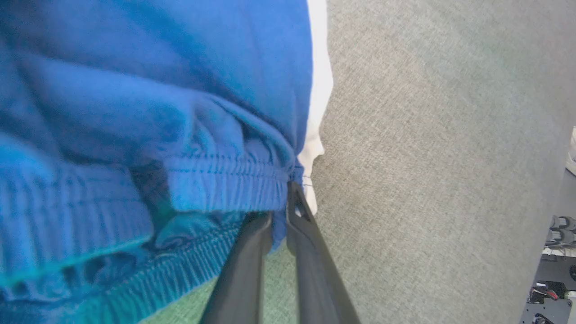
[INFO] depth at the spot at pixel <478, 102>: 0.146 m
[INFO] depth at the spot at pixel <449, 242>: 0.116 m
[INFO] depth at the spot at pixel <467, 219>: 0.122 m
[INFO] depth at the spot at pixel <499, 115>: 0.146 m
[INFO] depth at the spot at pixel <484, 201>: 0.127 m
